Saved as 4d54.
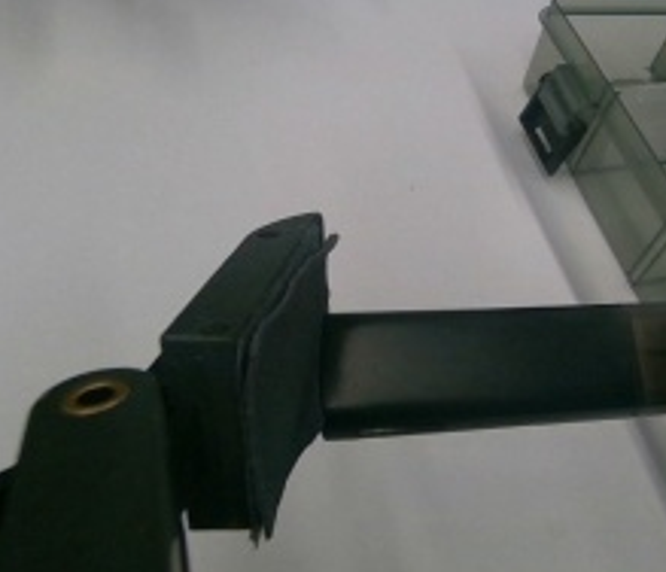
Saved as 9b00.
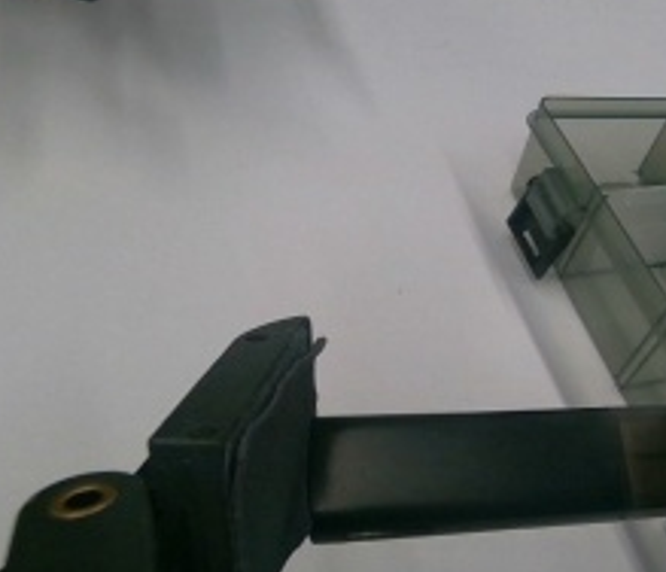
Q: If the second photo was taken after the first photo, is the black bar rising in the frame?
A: No
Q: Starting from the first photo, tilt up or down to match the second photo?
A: Up
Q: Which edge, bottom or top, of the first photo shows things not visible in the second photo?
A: Bottom
